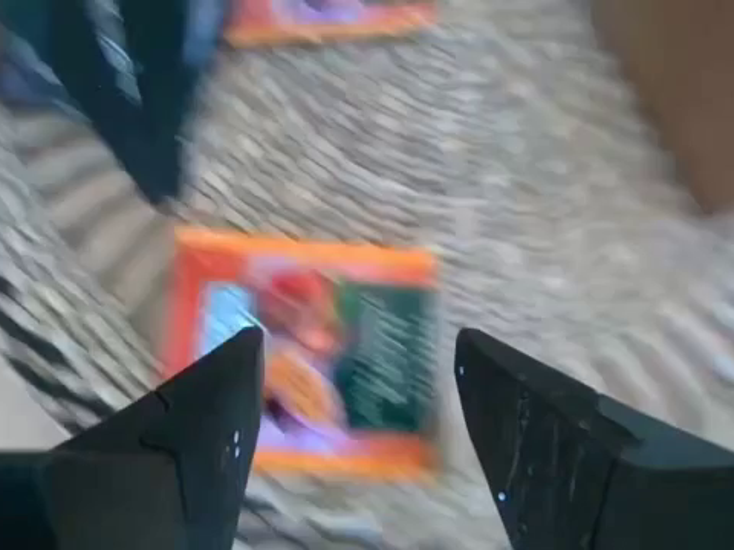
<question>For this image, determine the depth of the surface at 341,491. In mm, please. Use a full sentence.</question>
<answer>From the viewpoint of this photo, the surface at 341,491 is 139 millimetres away.</answer>
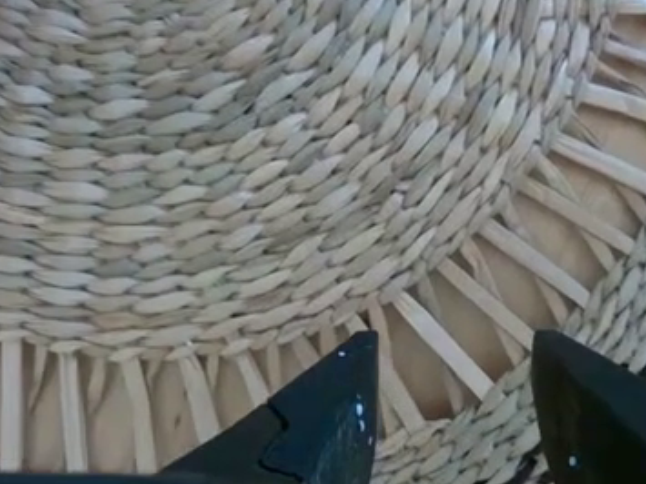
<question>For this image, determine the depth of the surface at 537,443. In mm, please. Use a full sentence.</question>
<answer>From the viewpoint of this photo, the surface at 537,443 is 144 millimetres away.</answer>
